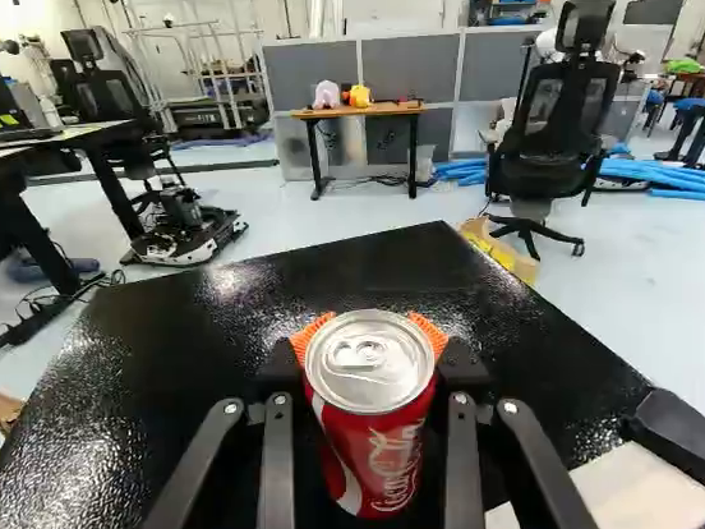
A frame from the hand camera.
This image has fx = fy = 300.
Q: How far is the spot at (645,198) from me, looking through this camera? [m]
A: 2.39 m
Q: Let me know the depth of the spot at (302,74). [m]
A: 2.62 m
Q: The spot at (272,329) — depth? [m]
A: 0.29 m
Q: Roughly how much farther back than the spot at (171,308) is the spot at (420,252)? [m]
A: 0.06 m
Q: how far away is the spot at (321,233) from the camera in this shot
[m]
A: 2.20 m
